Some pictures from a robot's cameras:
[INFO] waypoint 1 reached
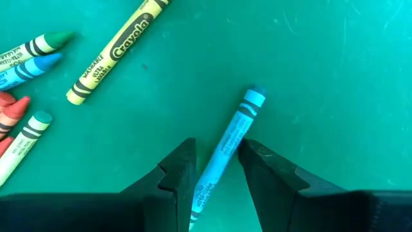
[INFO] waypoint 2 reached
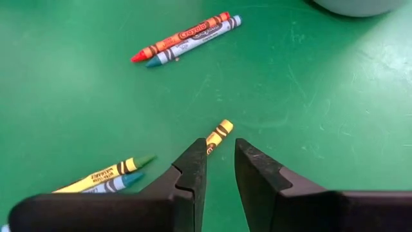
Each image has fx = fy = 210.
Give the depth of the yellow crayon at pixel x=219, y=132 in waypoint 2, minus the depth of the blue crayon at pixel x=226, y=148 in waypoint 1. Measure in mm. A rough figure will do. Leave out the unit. 46
